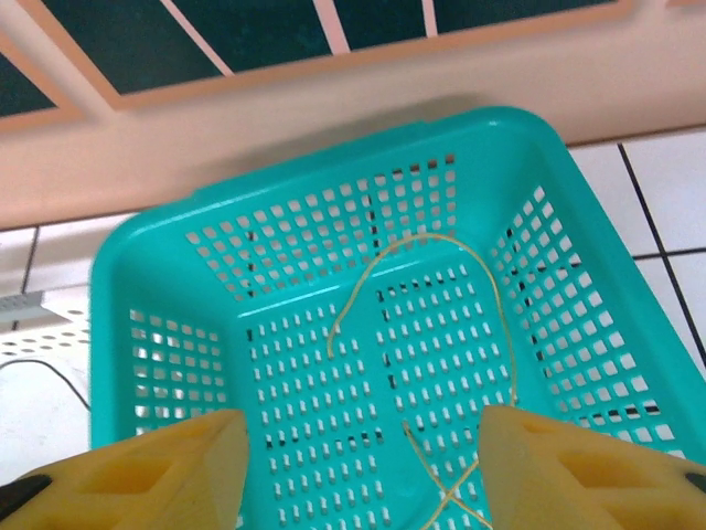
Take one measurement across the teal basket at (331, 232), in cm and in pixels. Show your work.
Physical size ≈ 26.3 cm
Edges: (91, 436), (638, 268)
Apparent size = sqrt((638 - 91)^2 + (436 - 268)^2) = 572 px
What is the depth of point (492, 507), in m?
0.086
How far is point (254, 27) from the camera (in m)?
0.243
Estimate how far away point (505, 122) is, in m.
0.236
